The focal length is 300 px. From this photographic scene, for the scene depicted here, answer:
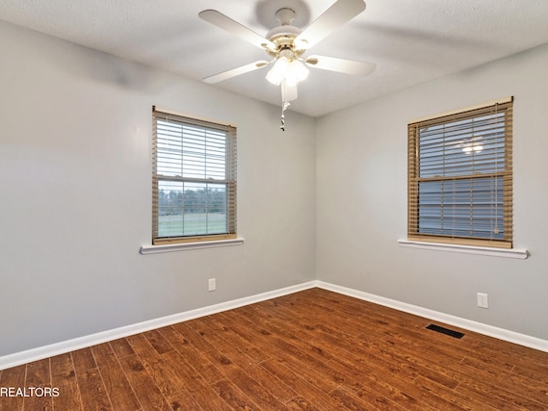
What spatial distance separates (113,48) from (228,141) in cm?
134

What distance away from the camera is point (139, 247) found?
2.77 meters

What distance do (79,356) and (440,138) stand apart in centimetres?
374

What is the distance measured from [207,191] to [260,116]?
45.0 inches

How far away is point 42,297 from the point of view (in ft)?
7.61

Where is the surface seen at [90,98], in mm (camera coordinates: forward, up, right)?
(2515, 880, -1512)

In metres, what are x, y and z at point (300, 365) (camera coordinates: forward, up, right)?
(2.17, -1.15, 0.20)

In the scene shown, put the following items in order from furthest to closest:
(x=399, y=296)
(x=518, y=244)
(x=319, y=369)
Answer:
(x=399, y=296) > (x=518, y=244) > (x=319, y=369)

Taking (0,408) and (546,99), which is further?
(546,99)

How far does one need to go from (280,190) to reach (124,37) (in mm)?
2257

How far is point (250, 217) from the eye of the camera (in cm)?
358

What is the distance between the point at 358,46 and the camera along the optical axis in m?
2.42

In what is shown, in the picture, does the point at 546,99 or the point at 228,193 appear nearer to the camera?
the point at 546,99

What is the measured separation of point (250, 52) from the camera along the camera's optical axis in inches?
99.6

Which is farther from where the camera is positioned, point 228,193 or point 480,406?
point 228,193

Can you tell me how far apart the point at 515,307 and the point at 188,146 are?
10.9ft

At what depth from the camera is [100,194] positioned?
2565 mm

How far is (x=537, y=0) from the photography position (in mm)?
1842

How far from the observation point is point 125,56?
265 centimetres

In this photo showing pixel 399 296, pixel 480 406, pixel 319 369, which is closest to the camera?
pixel 480 406

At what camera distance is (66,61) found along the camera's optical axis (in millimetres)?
2420

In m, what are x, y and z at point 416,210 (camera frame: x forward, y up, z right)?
(3.25, -0.05, 1.55)

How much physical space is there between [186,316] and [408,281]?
237cm
